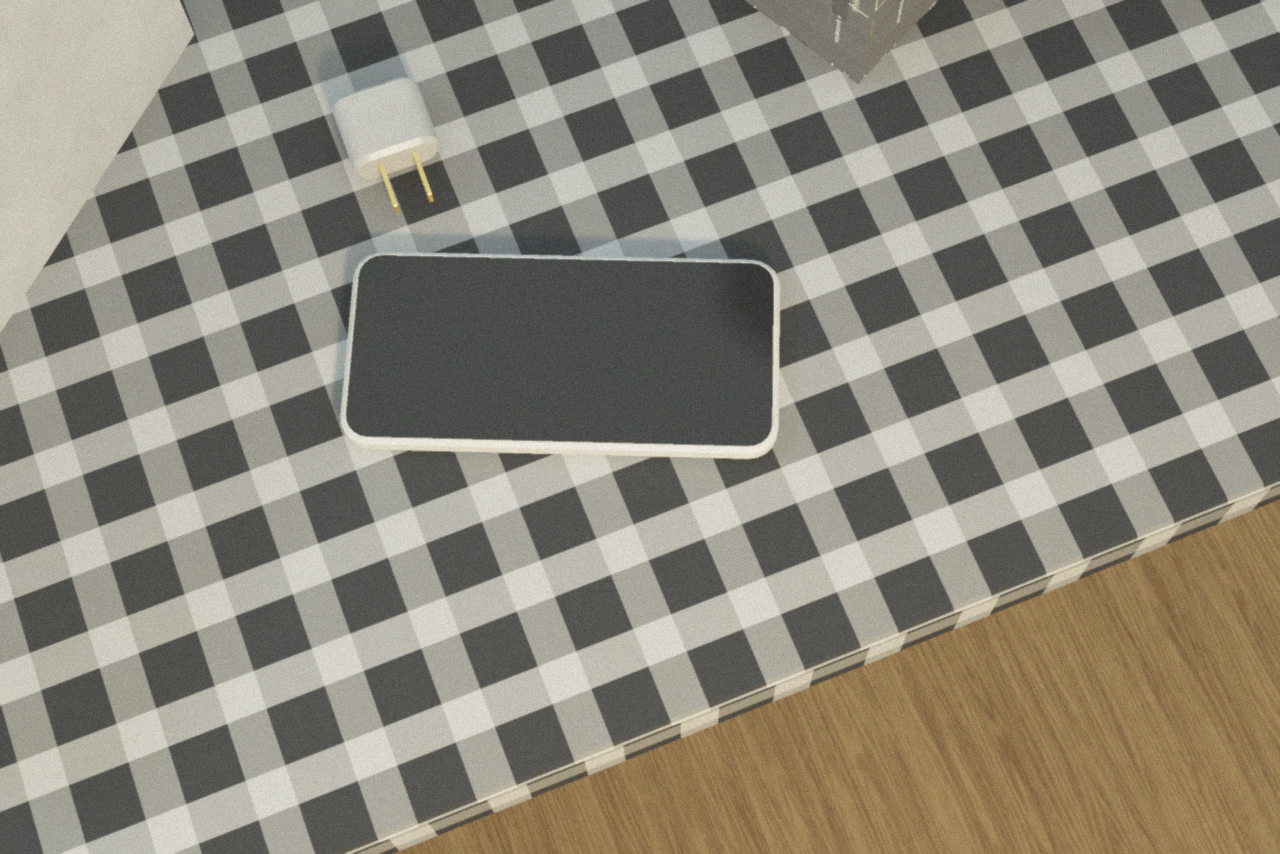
In the real world, the longest dimension of the phone is about 148 mm.
Along the camera's viewing axis, the plug is 707 mm out.
Measured from the camera, the phone is 684 mm away.
